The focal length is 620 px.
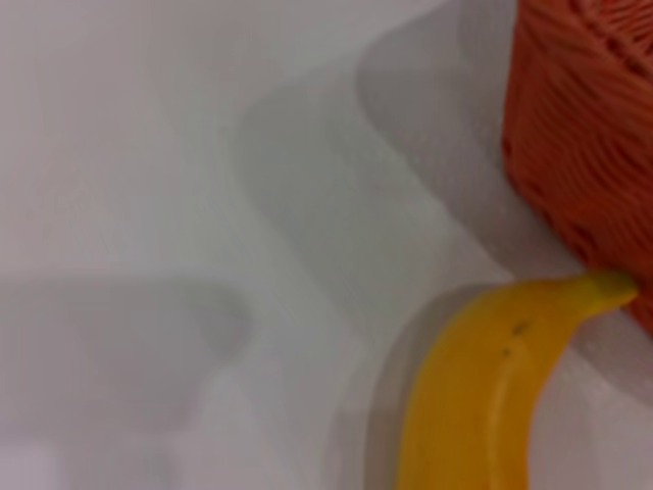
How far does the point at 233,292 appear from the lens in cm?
25.2

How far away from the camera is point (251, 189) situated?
27.0cm

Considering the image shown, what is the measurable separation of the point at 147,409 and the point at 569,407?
6.50 inches

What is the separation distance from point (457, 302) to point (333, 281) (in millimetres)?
54

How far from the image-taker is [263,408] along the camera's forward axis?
0.776ft

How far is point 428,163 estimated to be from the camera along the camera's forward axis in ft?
0.94

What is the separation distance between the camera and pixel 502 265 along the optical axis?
274mm

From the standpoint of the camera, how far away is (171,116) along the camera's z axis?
0.28 meters

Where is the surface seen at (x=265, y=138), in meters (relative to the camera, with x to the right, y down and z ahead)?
(-0.024, -0.049, 0.280)

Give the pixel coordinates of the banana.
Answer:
[474, 399]

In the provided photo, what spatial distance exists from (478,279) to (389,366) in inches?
2.24

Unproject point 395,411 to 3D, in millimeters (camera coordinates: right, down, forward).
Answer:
(30, 64, 243)

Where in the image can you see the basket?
(586, 132)

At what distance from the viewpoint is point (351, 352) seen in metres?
0.25

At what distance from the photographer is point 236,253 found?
0.847 feet

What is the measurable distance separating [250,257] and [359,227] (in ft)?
0.16
